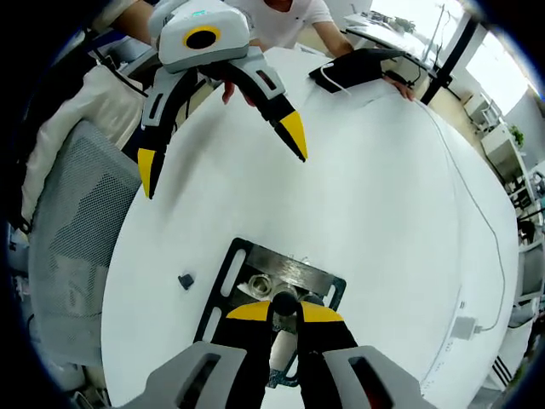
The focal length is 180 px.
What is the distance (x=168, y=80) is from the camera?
0.104m

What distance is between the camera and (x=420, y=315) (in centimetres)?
17.4

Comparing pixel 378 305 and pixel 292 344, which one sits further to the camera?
pixel 378 305

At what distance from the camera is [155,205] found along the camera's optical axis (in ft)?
0.686

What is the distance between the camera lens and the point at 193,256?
19.3 cm

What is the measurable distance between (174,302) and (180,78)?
0.243 meters

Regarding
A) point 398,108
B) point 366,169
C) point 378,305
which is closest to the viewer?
point 378,305

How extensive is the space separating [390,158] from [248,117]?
0.238m

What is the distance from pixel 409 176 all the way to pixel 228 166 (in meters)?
0.278

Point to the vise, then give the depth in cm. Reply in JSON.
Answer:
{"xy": [224, 287], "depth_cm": 18.3}

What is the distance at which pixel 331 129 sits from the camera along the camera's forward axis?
0.252 meters

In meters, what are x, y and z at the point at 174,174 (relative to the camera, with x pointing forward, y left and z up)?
(0.223, 0.151, 0.059)

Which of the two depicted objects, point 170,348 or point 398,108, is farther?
point 398,108

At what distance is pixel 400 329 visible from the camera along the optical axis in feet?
0.558

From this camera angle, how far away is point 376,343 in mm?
166

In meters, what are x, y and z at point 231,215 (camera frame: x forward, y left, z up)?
(0.209, 0.058, 0.000)

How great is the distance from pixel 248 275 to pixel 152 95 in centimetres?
19.5

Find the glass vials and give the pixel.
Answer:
(261, 287)

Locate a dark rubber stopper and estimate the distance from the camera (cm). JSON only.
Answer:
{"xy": [286, 302], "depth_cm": 11.9}

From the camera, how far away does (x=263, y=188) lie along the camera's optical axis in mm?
219
